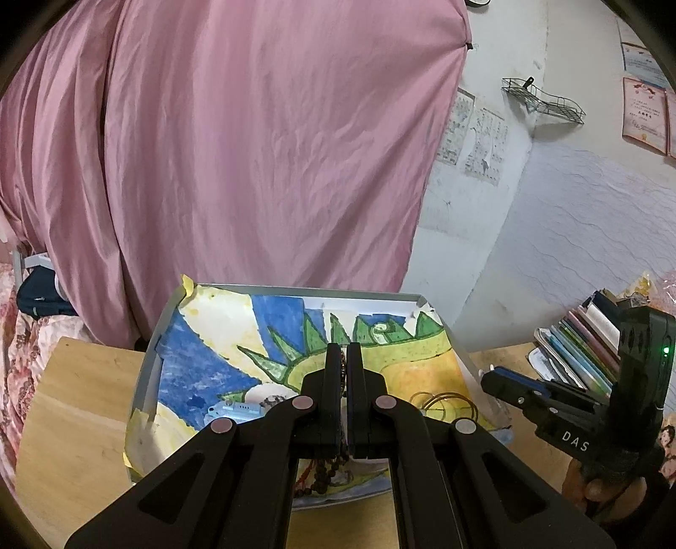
camera-to-point 363,406 distance (m) = 0.078
camera-to-point 257,317 distance (m) = 0.314
camera-to-point 217,341 distance (m) = 0.266
camera-to-point 153,435 distance (m) = 0.144
camera-to-point 537,308 distance (m) = 0.782
camera-to-point 374,270 distance (m) = 0.845
spatial distance point 345,238 to point 153,435 (m) = 0.707
point 345,238 depth value (m) = 0.778
